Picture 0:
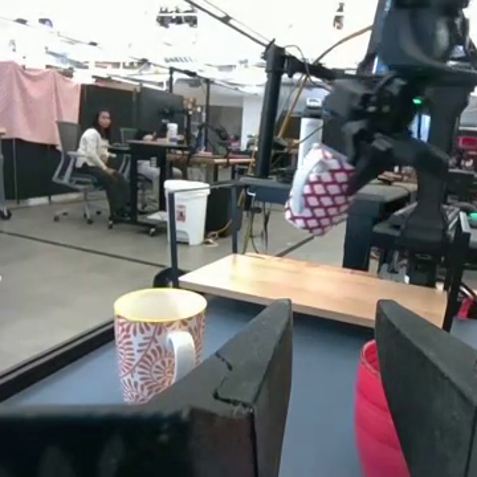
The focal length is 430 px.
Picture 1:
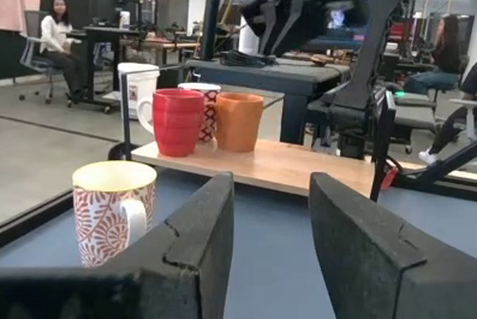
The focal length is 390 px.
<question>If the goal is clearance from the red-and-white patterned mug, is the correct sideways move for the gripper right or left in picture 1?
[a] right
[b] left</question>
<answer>[a] right</answer>
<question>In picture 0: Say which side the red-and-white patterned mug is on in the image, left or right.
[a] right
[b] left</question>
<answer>[a] right</answer>
